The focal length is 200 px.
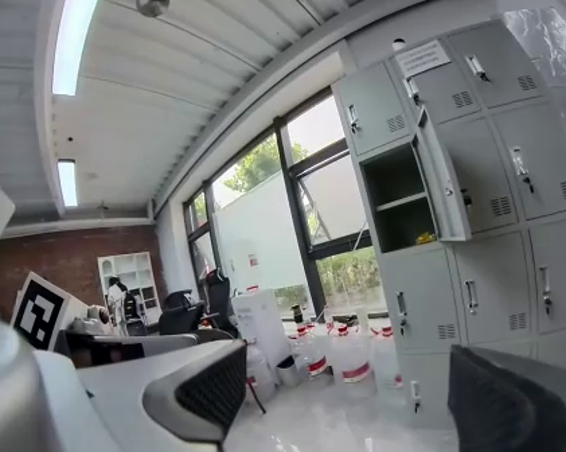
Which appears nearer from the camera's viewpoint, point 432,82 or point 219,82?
point 432,82

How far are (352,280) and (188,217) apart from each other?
3356 millimetres

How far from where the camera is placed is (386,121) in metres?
0.749

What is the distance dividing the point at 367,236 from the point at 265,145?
1648 mm

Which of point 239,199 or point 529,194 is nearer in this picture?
point 529,194

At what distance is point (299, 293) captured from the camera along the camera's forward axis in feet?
6.976

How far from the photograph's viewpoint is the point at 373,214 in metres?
0.805

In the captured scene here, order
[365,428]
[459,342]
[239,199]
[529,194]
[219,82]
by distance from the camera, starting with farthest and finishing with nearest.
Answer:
[239,199]
[219,82]
[365,428]
[459,342]
[529,194]

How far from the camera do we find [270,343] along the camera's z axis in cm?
160.6

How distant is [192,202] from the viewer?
3845 mm

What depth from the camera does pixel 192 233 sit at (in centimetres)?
374.5

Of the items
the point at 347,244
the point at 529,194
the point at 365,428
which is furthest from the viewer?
the point at 347,244

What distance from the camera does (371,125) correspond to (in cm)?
79.8

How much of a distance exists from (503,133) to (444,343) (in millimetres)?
865

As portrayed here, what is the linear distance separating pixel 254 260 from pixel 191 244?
2435 millimetres

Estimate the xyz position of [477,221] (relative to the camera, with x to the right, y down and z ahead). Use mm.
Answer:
(670, -34, 501)

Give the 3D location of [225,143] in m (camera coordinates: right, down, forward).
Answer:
(-0.727, -0.996, 2.487)

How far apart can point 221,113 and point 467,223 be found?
8.533ft

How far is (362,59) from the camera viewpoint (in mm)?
1250

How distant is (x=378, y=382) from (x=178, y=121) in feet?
10.498

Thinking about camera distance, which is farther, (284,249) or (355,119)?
(284,249)

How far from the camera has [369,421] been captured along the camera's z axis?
790mm

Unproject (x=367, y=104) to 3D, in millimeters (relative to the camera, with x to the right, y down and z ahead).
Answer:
(353, -570, 809)
